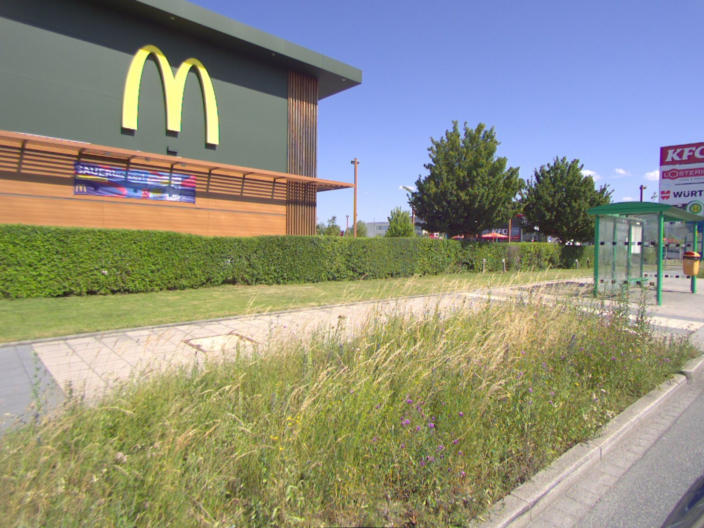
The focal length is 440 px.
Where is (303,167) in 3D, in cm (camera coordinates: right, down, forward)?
(-221, -426, 2012)

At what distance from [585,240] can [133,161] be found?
23855mm

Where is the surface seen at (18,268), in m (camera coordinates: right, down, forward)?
(-6.57, 0.09, 8.83)

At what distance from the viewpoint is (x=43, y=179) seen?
13929 millimetres

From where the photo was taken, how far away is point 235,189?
18079 mm

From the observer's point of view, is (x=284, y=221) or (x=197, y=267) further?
(x=284, y=221)

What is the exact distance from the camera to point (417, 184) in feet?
66.8

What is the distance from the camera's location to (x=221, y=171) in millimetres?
17635

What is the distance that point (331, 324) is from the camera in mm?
7185

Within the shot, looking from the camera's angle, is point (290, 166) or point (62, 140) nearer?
point (62, 140)

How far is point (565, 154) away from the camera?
83.9ft

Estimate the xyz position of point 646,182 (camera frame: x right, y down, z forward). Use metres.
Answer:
(21.79, -5.77, 31.58)

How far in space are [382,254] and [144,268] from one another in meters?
7.62

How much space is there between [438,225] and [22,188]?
49.0ft

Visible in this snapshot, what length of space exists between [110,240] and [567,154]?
25952 millimetres

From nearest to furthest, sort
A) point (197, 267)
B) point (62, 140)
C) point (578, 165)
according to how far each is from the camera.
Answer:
point (197, 267), point (62, 140), point (578, 165)

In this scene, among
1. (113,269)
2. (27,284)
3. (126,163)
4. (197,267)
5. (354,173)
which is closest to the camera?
(27,284)

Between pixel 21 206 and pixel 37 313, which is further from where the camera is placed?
pixel 21 206

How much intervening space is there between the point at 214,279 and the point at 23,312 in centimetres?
438

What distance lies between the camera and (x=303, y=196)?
20131 millimetres

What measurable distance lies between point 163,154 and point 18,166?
4.31 metres

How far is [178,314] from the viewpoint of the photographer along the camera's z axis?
771cm

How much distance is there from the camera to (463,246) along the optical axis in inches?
726
